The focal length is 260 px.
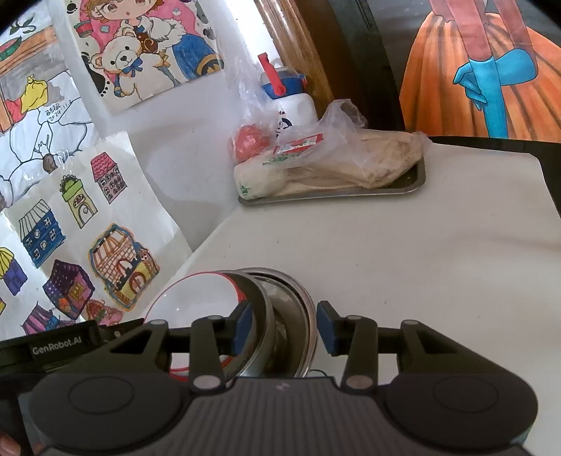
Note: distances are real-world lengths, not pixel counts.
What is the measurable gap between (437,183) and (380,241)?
137mm

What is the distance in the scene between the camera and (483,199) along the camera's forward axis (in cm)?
24.8

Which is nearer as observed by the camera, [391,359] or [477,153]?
[391,359]

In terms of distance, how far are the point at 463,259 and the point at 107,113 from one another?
1.498ft

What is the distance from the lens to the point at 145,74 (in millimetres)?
292

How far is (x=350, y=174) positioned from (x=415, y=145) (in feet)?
0.371

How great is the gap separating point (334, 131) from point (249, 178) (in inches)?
5.91

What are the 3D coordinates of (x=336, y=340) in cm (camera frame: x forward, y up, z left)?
(9.3, -3.7, -2.0)

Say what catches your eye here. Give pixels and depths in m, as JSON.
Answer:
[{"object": "metal tray", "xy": [413, 179], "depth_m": 0.315}]

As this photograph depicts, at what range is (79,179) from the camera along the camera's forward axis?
0.246 m

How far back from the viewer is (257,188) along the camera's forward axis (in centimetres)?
40.4

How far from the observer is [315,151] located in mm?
355

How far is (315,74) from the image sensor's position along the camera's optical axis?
43.5 centimetres

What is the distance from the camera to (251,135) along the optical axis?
410 millimetres

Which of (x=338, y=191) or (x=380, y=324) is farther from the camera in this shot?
(x=338, y=191)

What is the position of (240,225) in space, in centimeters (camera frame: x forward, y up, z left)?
(40.5, 2.8, 6.7)

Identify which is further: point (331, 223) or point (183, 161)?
point (183, 161)

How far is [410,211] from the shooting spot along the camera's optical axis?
0.287 m
